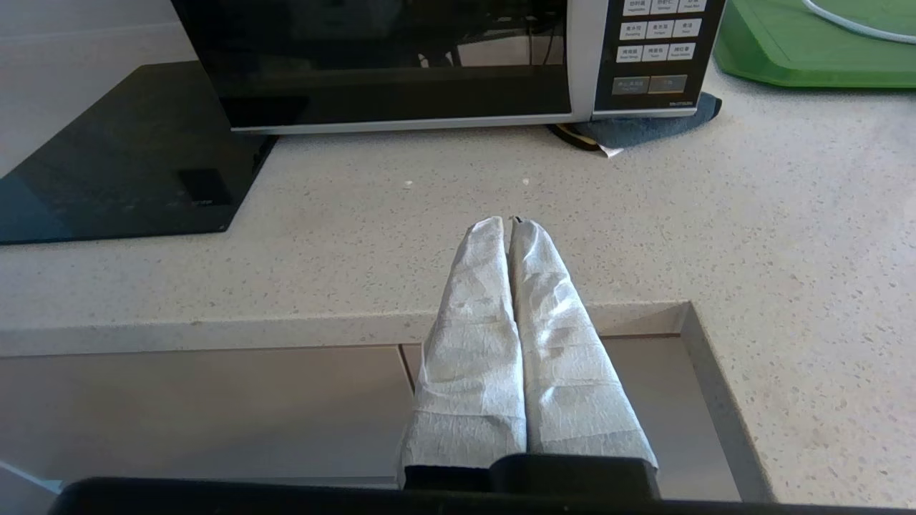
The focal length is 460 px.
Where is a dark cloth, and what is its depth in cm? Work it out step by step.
Location: (645, 129)
Opposite edges: (567, 143), (719, 110)
Apparent size = sqrt((719 - 567)^2 + (143 - 110)^2) = 156 px
Real size: about 16.4 cm
Distance = focal length * real size / apparent size = 460 * 16.4 / 156 = 48.4 cm
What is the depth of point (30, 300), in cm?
35.8
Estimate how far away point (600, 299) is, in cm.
32.3
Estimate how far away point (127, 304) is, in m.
0.342
